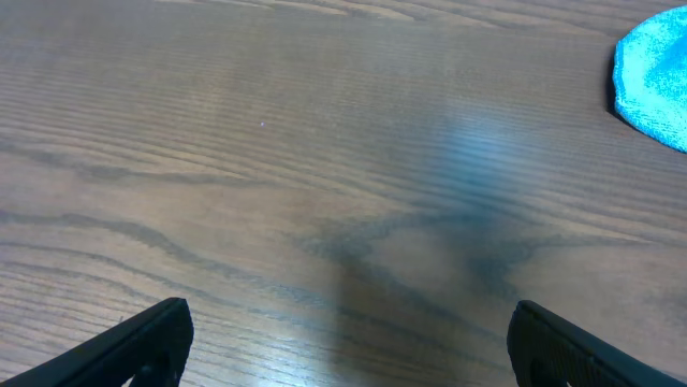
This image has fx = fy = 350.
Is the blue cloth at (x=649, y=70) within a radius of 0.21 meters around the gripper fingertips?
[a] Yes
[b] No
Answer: b
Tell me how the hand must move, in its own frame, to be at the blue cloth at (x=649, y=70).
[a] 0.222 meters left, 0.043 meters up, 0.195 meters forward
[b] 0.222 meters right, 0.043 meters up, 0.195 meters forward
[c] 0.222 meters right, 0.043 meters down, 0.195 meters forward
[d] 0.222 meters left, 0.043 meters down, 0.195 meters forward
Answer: b
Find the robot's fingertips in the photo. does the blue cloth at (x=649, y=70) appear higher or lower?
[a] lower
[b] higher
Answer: b
